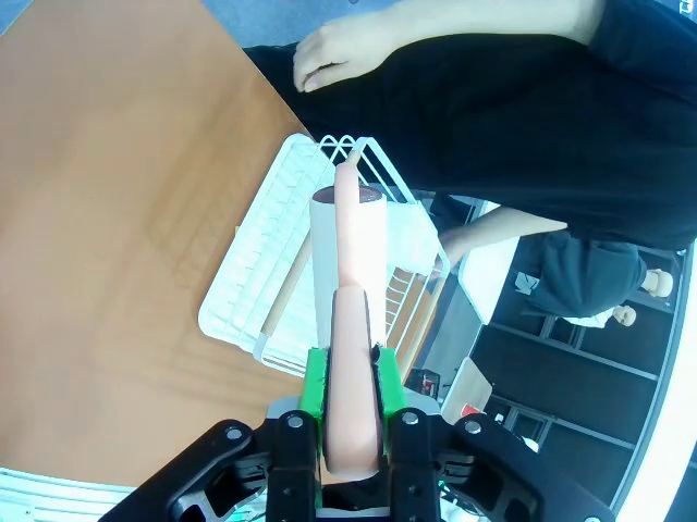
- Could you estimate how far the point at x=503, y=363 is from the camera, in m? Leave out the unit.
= 4.614
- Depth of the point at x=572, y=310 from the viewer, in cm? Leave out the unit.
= 185.9
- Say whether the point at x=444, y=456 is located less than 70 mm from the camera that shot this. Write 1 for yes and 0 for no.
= 0
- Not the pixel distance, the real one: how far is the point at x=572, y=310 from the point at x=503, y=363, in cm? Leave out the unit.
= 302.6
